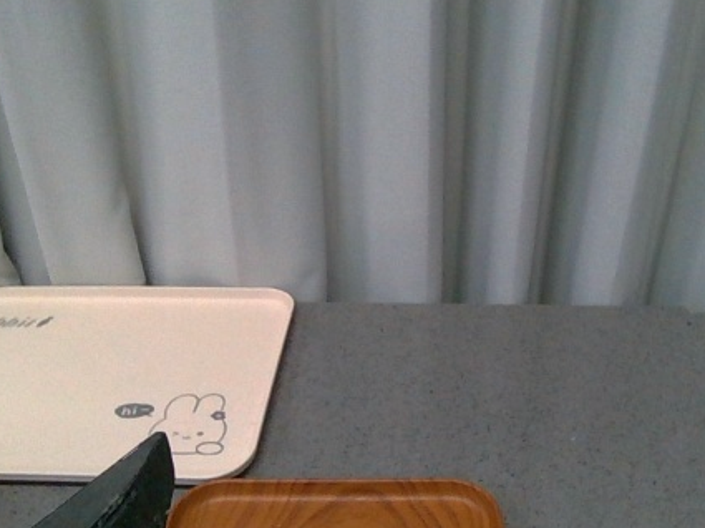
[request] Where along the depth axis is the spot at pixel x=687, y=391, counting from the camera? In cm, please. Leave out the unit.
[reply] 54.8
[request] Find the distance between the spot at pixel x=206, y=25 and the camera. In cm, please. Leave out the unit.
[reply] 56.3
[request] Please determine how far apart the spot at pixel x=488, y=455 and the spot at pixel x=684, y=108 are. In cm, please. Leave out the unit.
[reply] 37.9
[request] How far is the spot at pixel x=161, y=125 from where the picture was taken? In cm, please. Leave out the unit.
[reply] 61.5
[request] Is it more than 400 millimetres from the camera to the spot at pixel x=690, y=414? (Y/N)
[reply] Y
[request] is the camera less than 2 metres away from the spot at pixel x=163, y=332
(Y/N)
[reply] Y
